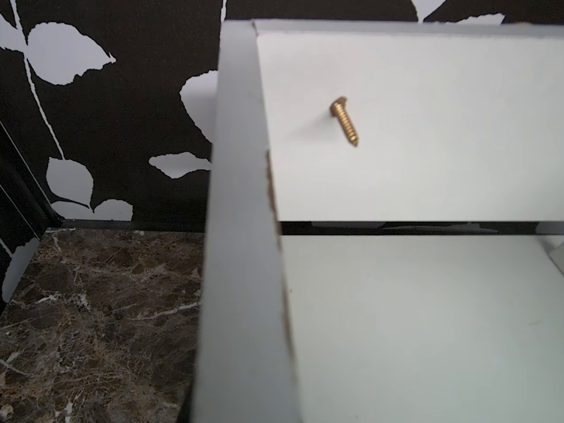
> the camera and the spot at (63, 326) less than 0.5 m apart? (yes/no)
Yes.
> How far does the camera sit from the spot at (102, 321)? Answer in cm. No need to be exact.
Somewhere near 37 cm.
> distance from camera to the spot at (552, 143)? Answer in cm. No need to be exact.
Looks like 14 cm.
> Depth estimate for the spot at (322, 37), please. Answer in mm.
I'd say 93 mm.
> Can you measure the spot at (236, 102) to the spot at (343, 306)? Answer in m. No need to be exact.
It comes to 0.11 m.
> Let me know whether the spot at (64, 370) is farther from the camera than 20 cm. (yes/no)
Yes.
